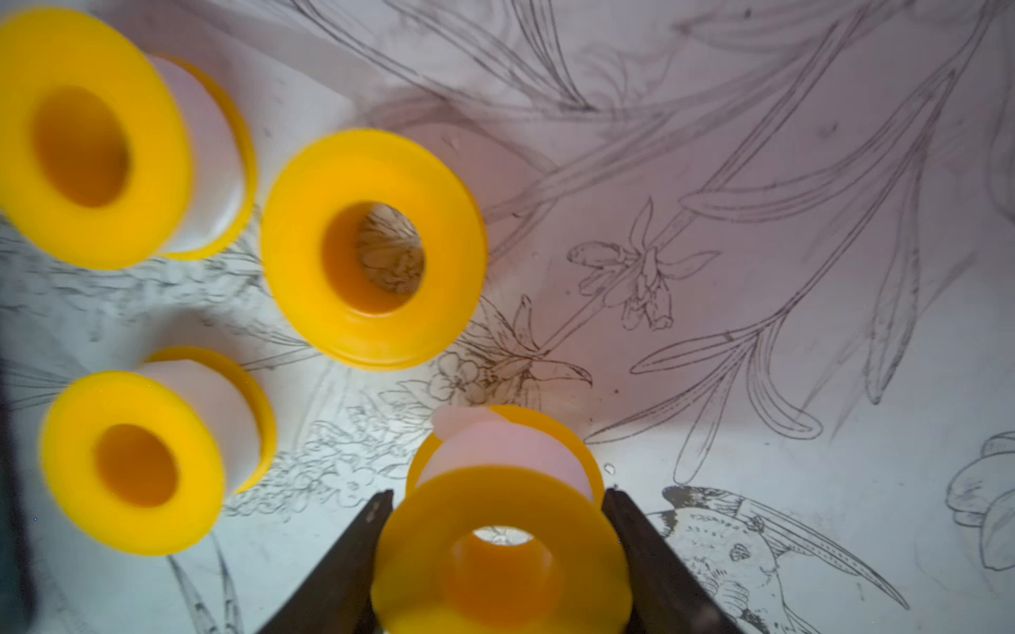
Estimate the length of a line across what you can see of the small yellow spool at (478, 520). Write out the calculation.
True size ≈ 4.4 cm
Endpoints: (388, 520), (607, 520)
Apparent size = 607 - 388 = 219 px
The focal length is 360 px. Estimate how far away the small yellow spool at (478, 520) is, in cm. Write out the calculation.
Depth = focal length × true size / apparent size = 360 × 4.4 / 219 = 7.2 cm
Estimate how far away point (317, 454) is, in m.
0.133
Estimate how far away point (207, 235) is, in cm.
10.9
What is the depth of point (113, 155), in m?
0.106
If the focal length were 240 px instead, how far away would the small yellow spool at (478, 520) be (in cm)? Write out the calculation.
Depth = focal length × true size / apparent size = 240 × 4.4 / 219 = 4.8 cm
